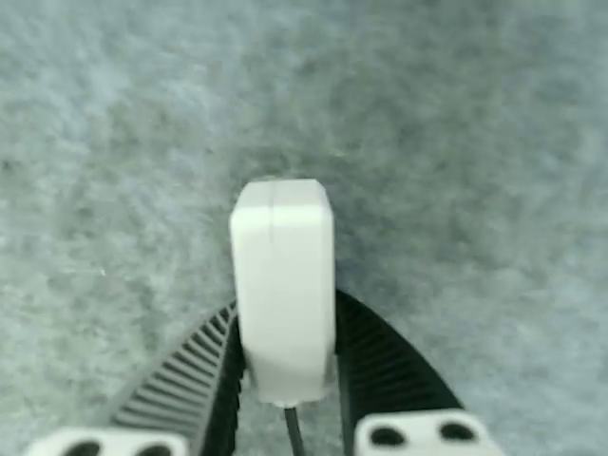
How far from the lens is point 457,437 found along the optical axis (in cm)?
7.1

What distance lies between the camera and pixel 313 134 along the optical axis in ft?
0.353

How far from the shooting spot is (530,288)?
0.123m

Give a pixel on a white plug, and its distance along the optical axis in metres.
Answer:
(282, 257), 0.087 metres

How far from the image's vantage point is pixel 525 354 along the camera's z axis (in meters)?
0.130

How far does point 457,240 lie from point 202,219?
0.069 m

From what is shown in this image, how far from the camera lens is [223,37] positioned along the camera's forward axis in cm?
10.0

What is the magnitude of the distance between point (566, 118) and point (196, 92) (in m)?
0.093

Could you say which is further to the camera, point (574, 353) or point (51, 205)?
point (574, 353)

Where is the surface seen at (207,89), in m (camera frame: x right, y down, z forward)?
(-0.021, -0.032, 0.103)

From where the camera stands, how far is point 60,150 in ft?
0.346

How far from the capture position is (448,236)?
0.117 meters

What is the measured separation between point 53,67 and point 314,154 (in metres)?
0.064

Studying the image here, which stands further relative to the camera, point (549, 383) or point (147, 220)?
point (549, 383)

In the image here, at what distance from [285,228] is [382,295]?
0.050 m

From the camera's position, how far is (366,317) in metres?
0.105

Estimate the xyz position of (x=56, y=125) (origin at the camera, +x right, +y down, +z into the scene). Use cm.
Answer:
(-5.7, -2.3, 10.4)

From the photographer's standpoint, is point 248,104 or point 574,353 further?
point 574,353
